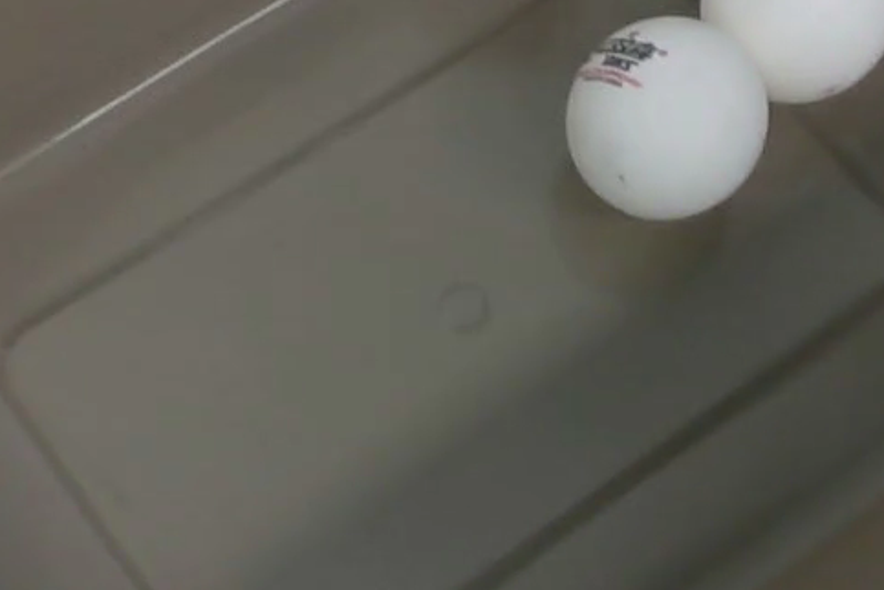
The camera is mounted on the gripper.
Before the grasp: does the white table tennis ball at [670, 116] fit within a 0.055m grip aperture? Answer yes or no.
Yes
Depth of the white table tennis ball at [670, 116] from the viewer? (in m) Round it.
Roughly 0.32m
